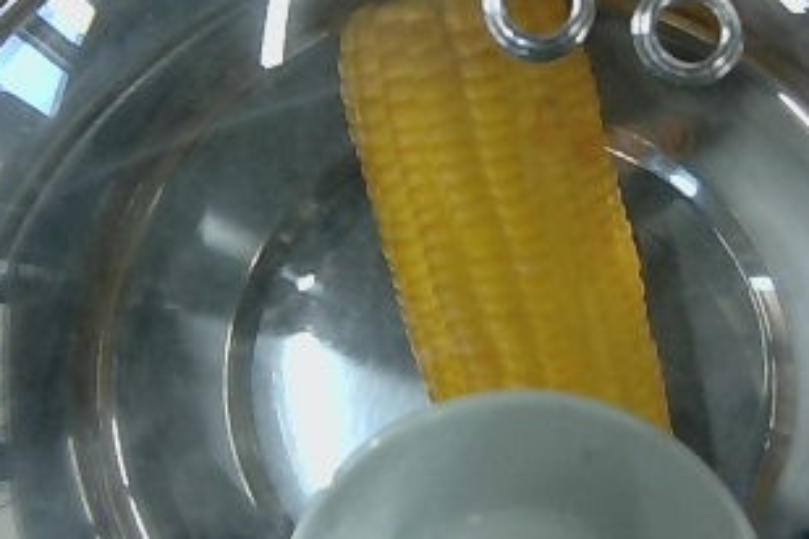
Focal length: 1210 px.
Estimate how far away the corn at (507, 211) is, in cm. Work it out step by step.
True size ≈ 4.8 cm
Endpoints: (384, 243), (615, 185)
Size in pixels = sqrt((615 - 384)^2 + (243 - 185)^2) = 238 px
Depth = focal length * true size / size in pixels = 1210 * 4.8 / 238 = 24.4 cm
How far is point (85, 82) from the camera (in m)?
0.21
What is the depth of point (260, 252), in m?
0.28
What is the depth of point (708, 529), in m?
0.16
